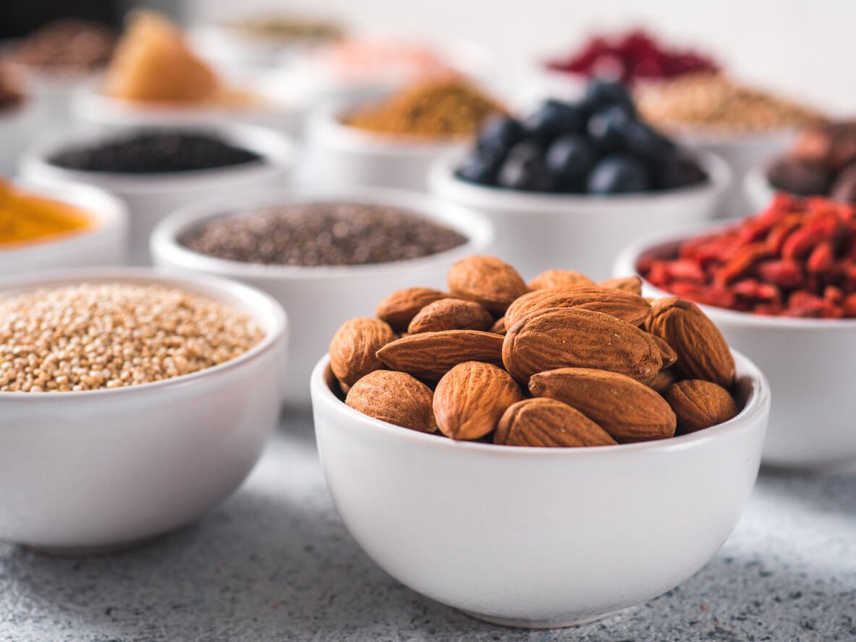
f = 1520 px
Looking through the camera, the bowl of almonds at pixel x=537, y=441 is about 9.0 inches away.
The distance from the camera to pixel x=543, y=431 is 9.0 inches.
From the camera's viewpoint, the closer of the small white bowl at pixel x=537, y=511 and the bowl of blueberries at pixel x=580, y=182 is the small white bowl.
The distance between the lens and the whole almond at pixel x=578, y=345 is 9.5 inches.
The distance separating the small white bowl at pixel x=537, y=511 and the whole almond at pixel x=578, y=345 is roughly 1.2 inches.
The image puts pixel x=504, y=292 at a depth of 10.4 inches.
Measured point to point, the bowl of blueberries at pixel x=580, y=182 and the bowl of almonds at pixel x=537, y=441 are 6.3 inches apart.
